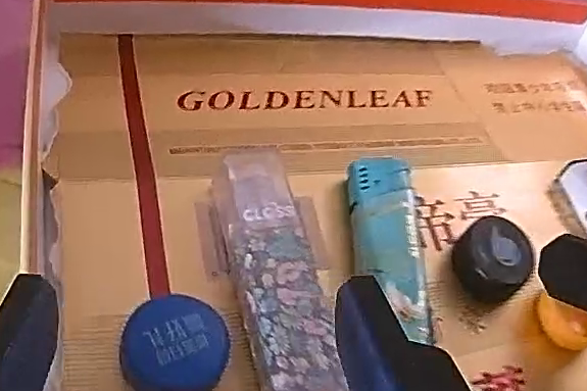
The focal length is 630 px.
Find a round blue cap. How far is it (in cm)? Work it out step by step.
Location: (175, 340)
Opposite edges: (119, 349), (230, 349)
Apparent span = 230 - 119 = 111 px
Actual span: about 2.9 cm
Depth = focal length * actual span / apparent span = 630 * 2.9 / 111 = 16.5 cm
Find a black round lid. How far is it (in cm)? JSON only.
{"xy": [493, 261], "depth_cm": 19.1}
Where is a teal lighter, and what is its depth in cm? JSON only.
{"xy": [379, 183], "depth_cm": 20.7}
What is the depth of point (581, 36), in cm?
31.1
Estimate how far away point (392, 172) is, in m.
0.210
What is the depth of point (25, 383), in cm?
9.4
